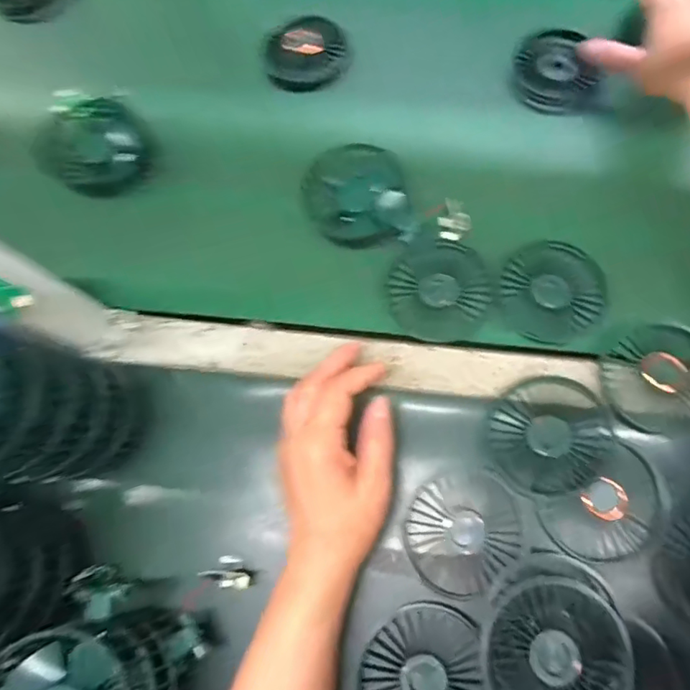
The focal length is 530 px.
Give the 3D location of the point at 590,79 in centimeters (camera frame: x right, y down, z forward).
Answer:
(22.8, -24.5, 45.3)

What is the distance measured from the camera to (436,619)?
351 millimetres

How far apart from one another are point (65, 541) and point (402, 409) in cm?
24.6

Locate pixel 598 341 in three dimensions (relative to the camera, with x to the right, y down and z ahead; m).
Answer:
(0.195, -0.002, 0.377)

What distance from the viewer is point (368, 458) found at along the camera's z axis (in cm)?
35.5

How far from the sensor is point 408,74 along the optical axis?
1.943 feet

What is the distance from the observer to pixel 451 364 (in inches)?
15.77

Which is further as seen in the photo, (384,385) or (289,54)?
(289,54)

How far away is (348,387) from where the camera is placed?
1.210ft

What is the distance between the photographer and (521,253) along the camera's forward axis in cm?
42.3

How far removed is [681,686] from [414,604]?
174mm

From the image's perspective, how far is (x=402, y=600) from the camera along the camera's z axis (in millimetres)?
363

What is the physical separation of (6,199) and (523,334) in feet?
1.67

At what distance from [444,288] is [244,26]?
0.45m

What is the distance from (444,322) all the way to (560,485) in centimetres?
15.2

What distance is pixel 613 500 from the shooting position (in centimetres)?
33.6

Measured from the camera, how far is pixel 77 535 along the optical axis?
41.6 centimetres

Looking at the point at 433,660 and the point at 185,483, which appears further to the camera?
the point at 185,483

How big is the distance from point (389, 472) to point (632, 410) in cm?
18.2

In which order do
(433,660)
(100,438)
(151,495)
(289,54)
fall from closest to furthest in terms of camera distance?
(433,660)
(100,438)
(151,495)
(289,54)

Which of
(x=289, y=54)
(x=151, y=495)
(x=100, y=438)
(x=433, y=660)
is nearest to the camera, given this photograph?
(x=433, y=660)

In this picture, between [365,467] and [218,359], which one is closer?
[365,467]

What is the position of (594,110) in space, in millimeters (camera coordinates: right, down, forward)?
(232, -217, 455)
